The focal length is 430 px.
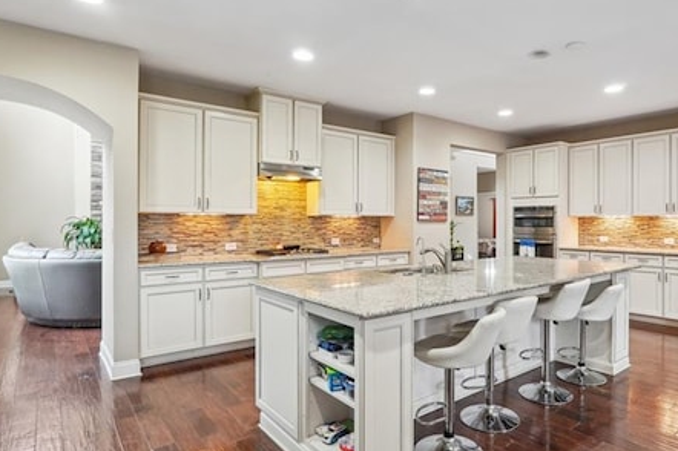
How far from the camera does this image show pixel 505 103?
507 centimetres

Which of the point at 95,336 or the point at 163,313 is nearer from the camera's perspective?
the point at 163,313

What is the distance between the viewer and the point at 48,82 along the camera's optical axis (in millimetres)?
3592

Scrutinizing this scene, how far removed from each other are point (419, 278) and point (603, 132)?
16.0ft

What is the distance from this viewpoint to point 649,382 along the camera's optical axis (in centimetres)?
329

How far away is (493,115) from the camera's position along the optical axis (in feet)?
18.7

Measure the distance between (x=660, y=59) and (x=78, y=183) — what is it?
9706mm

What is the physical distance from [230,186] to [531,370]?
347cm

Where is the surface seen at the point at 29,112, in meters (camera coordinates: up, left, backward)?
(2.14, 5.73, -9.04)

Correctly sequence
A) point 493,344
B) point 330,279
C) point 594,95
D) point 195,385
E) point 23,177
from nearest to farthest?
point 493,344 → point 330,279 → point 195,385 → point 594,95 → point 23,177

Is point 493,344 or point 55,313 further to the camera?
point 55,313

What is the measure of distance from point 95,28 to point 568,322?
4.62m

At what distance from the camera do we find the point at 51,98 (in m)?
3.80

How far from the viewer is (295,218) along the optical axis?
18.4ft

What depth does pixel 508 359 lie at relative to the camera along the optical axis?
351 centimetres

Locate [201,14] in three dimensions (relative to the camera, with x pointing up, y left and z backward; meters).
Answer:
(1.48, 0.93, -3.17)

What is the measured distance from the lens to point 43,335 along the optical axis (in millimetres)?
5536

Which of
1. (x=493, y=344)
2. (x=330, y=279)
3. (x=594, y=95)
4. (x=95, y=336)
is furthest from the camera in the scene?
(x=95, y=336)

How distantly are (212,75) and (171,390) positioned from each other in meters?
2.96

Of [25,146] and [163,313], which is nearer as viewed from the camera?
[163,313]

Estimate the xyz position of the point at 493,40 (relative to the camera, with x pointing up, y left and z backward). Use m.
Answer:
(1.48, -1.24, -3.32)

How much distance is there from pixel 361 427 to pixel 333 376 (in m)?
0.35

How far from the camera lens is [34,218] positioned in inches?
352
